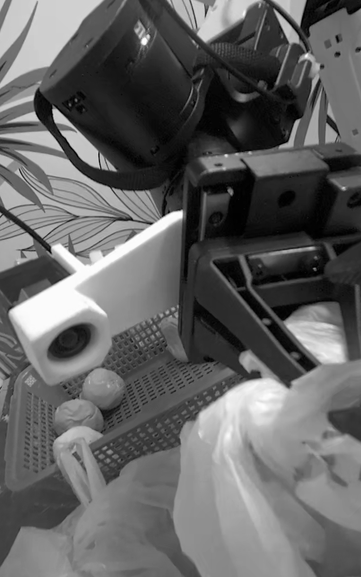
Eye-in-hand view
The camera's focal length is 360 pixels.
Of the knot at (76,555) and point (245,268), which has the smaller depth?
Point (245,268).
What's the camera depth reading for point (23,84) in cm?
~70.1 centimetres.
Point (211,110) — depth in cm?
~23.7 centimetres.
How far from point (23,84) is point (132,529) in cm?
~74.9 centimetres.
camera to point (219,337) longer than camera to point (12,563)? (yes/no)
No.
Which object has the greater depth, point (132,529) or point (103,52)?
Point (132,529).
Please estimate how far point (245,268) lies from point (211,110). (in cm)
~13.4 centimetres.
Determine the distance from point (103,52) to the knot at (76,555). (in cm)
~31.1 centimetres.
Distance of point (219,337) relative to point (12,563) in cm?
~26.5 centimetres.
